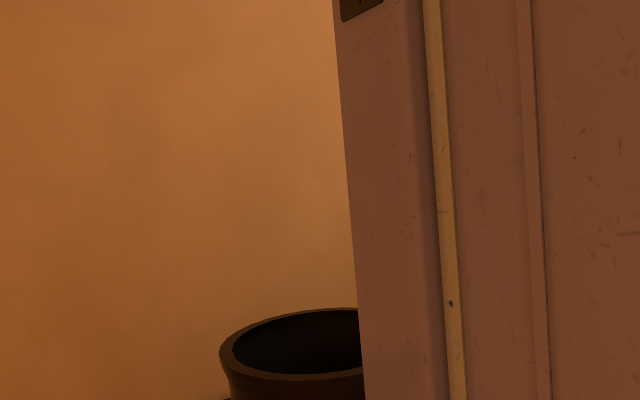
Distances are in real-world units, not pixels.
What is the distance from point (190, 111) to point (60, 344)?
0.513 meters

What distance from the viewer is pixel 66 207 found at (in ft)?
3.473

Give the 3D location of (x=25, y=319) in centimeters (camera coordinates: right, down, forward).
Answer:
(-54.2, 22.0, 103.9)

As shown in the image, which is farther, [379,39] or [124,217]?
[124,217]

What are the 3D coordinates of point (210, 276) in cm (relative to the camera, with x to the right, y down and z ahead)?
(-22.9, 16.0, 118.0)

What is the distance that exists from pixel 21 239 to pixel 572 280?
978 mm

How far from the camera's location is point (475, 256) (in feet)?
1.407

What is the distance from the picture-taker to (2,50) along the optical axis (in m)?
1.003

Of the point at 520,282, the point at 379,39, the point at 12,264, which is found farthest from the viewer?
the point at 12,264

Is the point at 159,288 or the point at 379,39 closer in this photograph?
the point at 379,39

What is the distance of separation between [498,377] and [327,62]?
3.159ft

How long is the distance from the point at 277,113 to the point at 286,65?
0.107 m

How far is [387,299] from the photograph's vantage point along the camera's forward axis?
512mm

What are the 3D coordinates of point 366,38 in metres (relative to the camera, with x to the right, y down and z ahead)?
(0.040, -0.140, 0.491)

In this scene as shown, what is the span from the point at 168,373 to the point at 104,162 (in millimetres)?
445

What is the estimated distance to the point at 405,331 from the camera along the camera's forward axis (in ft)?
1.608

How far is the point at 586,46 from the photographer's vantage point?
0.319 meters

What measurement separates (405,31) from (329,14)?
2.860 ft

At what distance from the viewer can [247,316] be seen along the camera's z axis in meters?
1.218

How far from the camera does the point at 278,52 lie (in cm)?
121.9

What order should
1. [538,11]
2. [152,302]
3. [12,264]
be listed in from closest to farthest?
[538,11]
[12,264]
[152,302]

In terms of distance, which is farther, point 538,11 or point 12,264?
point 12,264

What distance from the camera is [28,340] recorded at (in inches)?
41.04
